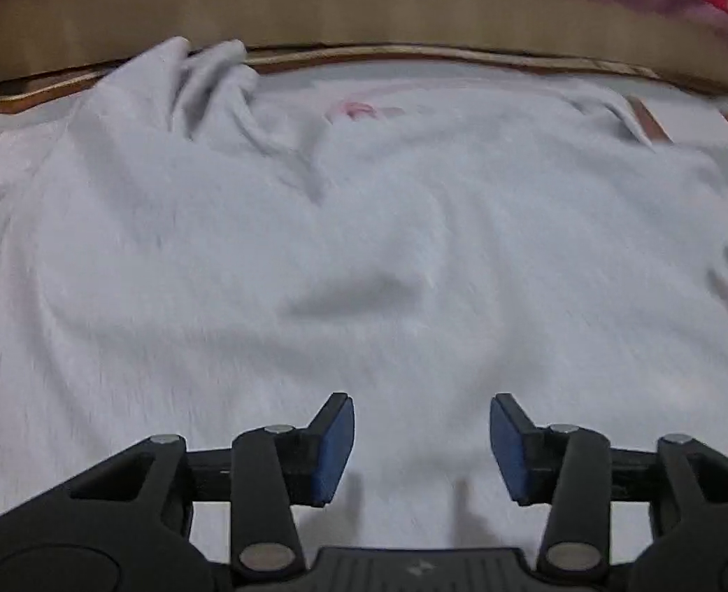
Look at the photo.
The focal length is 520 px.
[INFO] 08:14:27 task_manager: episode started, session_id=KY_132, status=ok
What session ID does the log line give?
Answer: The log line gives the session ID as KY_132.
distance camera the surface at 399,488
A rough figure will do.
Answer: approx. 23 cm
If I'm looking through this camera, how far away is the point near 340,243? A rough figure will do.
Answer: approx. 31 cm
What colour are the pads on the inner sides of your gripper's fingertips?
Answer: The pads on my fingertips are dark blue.
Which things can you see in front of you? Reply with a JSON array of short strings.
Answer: ["pale cloth", "tan surface with a brown and cream trim", "gripper fingers"]
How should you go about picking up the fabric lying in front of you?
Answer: Pinch a raised fold of the fabric gently between the fingertips and lift it slowly so it doesn't snag or slip.
